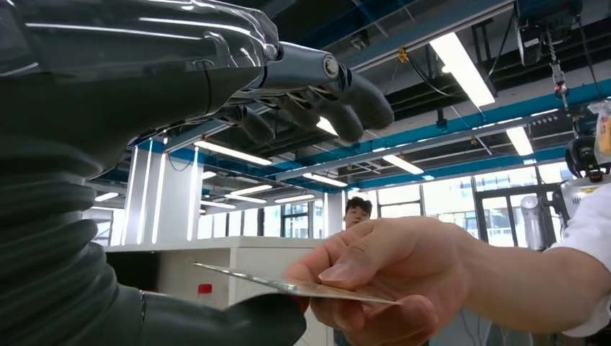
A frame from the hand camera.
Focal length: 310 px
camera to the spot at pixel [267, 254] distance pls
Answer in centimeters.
The camera is 45.1 centimetres from the spot at pixel [267, 254].
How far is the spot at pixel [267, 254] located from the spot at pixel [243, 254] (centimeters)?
About 4.3 centimetres.
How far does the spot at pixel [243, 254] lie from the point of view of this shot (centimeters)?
It's about 42.0 centimetres away.
